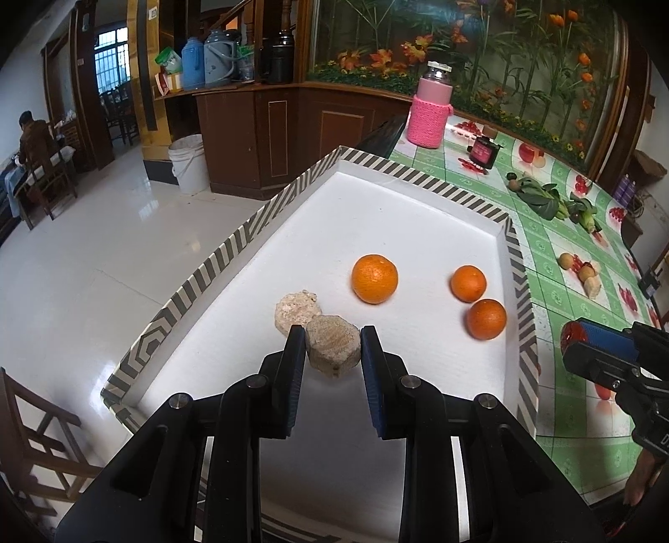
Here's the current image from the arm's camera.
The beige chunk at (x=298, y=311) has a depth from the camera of 15.2 centimetres.
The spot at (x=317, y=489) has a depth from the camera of 10.1 centimetres.
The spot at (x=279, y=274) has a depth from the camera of 19.2 centimetres.
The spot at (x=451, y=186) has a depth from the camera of 26.4 centimetres.
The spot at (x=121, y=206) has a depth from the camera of 151.2 centimetres.
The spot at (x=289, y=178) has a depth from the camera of 156.0 centimetres.
